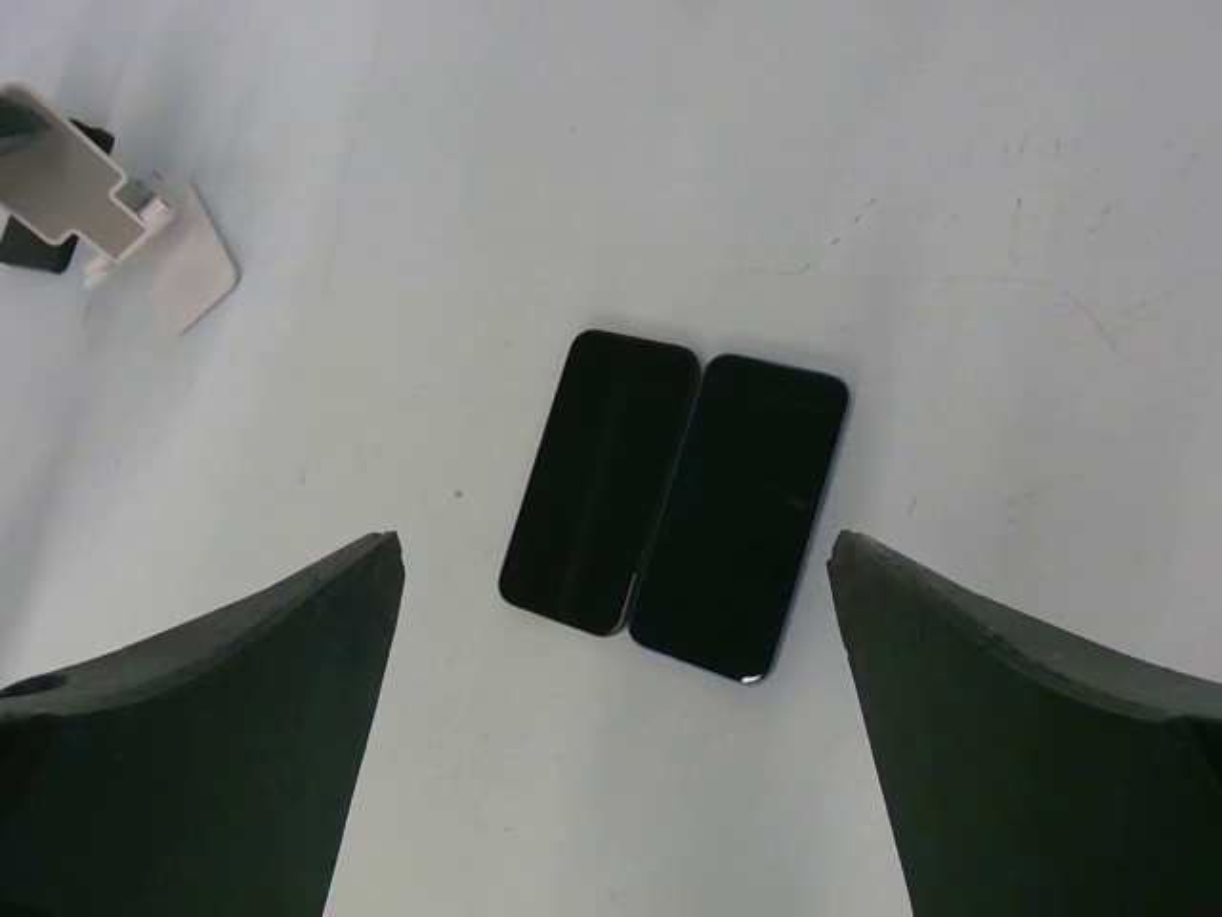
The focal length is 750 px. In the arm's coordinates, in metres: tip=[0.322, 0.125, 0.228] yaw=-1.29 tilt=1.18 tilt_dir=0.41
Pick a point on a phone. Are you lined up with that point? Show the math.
Phone: at (722, 568)
Spot straight below the gripper: (759, 616)
Offset right in the picture ≈ -0.015 m
Offset up in the picture ≈ 0.022 m
Picture right, in the arm's axes = (cos(yaw), sin(yaw)) = (cos(-1.29), sin(-1.29)) = (0.277, -0.961)
Picture up, in the arm's axes = (-sin(yaw), cos(yaw)) = (0.961, 0.277)
Move = offset right × picture right + offset up × picture up = -0.015 × (0.277, -0.961) + 0.022 × (0.961, 0.277) = (0.017, 0.021) m
Target = tip + move = (0.322, 0.125) + (0.017, 0.021) = (0.339, 0.146) m
Distance to move = √(0.017² + 0.021²) = 0.027 m
Lined up (within 0.02 m)? 0.027 ≥ 0.02, so no
